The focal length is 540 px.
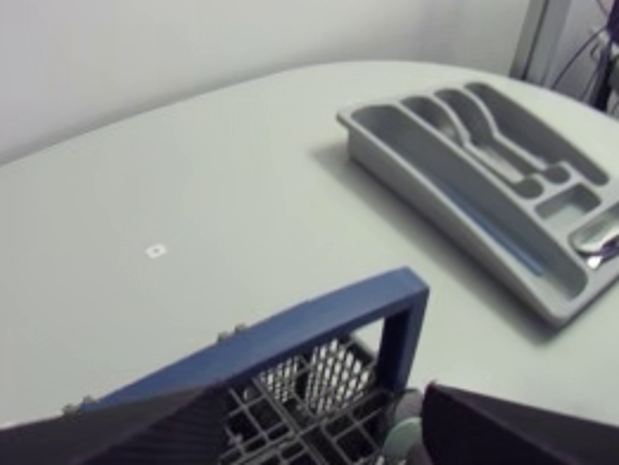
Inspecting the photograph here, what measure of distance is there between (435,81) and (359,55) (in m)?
0.170

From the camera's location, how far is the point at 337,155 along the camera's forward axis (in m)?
0.675

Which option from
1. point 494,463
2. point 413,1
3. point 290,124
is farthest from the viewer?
point 413,1

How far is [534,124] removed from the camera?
2.350 feet

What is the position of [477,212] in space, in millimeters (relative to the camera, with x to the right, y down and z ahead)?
(196, -25, 605)

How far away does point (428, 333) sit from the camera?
47.3 cm

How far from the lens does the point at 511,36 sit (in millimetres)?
1263

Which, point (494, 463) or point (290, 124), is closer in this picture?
point (494, 463)

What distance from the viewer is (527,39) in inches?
35.87

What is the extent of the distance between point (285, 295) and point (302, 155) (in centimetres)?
23.2

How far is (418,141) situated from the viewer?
657 mm

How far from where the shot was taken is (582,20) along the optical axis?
4.265 feet

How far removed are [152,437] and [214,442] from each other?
1.39 inches

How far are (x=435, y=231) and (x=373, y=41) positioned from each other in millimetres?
534

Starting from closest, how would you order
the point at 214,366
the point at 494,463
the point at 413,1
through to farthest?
the point at 494,463 < the point at 214,366 < the point at 413,1

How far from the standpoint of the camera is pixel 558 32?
0.877 metres

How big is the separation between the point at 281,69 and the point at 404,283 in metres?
0.703

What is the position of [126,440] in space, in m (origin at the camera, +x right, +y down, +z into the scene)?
(-0.023, 0.026, 0.061)

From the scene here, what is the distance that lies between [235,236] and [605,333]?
398 millimetres

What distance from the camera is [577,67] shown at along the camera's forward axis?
1349mm

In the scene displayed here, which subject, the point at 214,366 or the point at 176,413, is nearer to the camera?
the point at 176,413

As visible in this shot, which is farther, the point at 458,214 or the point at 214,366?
the point at 458,214

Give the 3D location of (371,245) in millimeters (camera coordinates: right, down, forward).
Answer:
(64, 13, 555)
